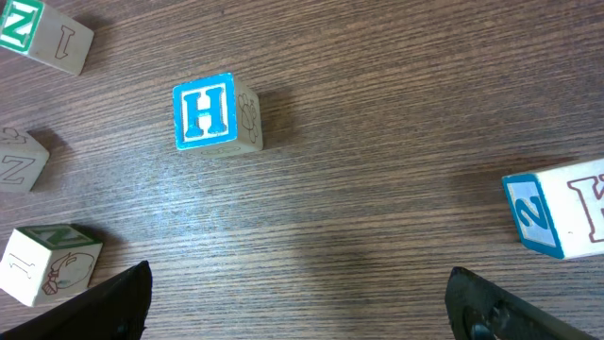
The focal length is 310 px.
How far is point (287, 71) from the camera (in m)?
0.158
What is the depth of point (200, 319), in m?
0.157
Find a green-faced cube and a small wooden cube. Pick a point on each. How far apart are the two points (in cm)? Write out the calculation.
Green-faced cube: pixel (51, 253), depth ~ 14.9 cm
Small wooden cube: pixel (217, 105), depth ~ 13.1 cm
Gap across the image ~ 11.1 cm
Depth gap = 14.9 - 13.1 = 1.8 cm
Total distance = sqrt(gap across the image**2 + depth gap**2) = sqrt(11.1**2 + 1.8**2) = 11.2 cm
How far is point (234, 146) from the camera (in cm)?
13.9
